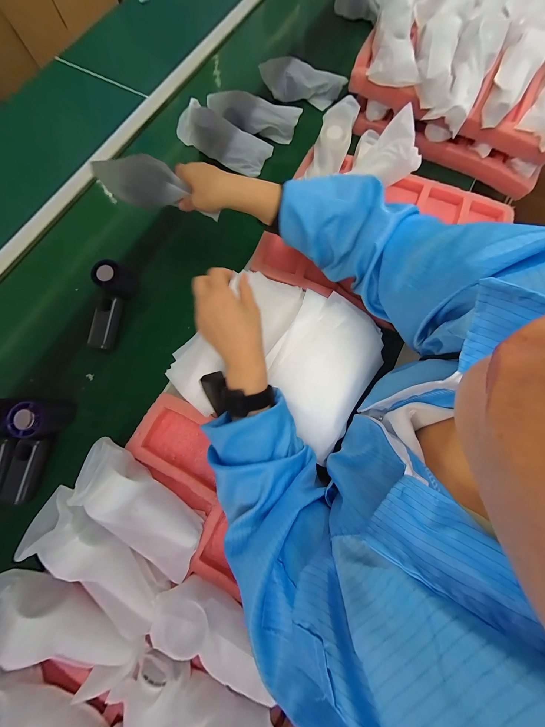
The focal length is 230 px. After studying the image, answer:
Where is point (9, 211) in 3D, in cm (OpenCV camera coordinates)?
(-67.6, -39.1, 59.9)

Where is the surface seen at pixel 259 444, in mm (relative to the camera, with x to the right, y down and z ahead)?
(-15, 98, 282)

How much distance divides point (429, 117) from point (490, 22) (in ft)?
0.516

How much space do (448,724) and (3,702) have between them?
1.407 feet

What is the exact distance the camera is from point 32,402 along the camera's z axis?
0.340m

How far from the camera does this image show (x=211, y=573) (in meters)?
0.311

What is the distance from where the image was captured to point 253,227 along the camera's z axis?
1.504 ft

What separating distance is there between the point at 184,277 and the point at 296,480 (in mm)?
442

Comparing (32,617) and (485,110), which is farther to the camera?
(485,110)

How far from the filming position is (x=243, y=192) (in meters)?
0.335

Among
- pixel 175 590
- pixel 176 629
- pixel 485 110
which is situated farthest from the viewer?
pixel 485 110

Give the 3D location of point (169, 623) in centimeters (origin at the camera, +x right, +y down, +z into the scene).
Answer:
(-10.8, 27.2, 24.5)

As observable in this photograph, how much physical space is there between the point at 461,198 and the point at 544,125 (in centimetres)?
15.8

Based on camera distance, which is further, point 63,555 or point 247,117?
point 247,117

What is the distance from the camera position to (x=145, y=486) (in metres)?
0.313

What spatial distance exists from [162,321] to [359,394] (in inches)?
16.08

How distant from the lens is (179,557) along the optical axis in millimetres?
292

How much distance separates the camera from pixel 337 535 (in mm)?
191

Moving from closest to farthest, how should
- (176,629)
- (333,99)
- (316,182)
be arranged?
1. (176,629)
2. (316,182)
3. (333,99)

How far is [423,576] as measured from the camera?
134 millimetres

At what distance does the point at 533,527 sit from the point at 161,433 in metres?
0.393

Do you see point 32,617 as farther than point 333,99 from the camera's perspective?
No

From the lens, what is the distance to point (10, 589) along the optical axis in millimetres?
264
